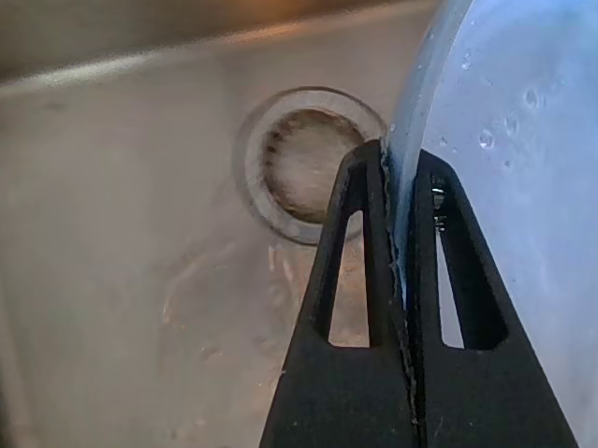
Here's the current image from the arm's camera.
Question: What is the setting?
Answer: A metal sink

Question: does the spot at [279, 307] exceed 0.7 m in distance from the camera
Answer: No

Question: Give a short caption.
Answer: Gripper holding a wet, translucent item over a sink

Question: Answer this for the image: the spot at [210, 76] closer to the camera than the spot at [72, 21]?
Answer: No

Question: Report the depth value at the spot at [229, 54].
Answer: Roughly 0.440 m from the viewpoint.

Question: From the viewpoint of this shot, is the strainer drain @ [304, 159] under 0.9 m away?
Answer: Yes

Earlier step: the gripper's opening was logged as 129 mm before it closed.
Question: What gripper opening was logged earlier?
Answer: The logged gripper opening was 129 mm.

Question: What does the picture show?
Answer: A black gripper holds the edge of a pale, translucent item with water droplets on it, above a metal sink with a round drain.

